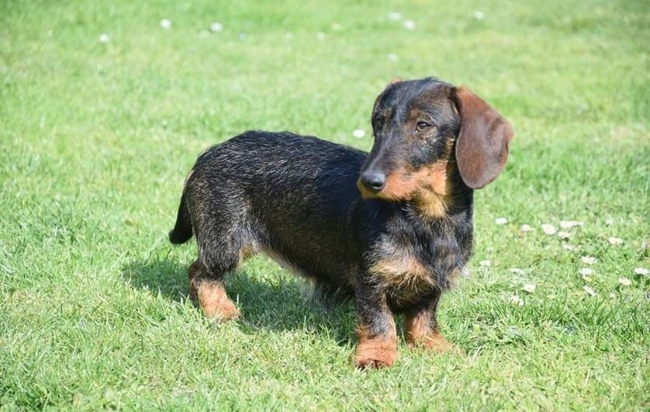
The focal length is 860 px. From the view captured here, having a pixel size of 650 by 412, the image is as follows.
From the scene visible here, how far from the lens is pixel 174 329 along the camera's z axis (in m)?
4.45

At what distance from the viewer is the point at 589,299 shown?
4.89 m

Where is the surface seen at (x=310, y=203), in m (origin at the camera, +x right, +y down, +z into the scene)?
(-0.08, -0.01, 4.63)

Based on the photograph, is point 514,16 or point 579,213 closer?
point 579,213

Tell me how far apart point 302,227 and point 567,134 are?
4510 mm

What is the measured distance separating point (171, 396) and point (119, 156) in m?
3.69

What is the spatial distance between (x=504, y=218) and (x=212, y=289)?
2.41 meters

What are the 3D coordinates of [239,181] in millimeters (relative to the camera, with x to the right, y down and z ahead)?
(-484, -136, 4832)

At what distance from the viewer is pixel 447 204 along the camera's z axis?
414 centimetres

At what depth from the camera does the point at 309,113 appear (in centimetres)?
838

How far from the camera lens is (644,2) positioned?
15.3 m

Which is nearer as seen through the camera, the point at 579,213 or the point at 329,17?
the point at 579,213

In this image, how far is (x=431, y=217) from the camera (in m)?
4.12

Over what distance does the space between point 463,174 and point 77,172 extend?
3691mm

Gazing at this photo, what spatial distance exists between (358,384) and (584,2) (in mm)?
13182

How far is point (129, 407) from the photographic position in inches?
142

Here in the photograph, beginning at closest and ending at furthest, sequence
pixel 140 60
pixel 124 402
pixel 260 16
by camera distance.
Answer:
pixel 124 402
pixel 140 60
pixel 260 16

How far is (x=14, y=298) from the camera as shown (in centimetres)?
468

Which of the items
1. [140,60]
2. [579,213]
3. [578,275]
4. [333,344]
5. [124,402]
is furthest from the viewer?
[140,60]

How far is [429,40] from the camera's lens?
484 inches

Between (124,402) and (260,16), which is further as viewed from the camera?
(260,16)

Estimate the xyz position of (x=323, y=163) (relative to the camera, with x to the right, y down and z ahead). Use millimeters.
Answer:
(-6, -235, 4719)

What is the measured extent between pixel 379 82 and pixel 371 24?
3.01m
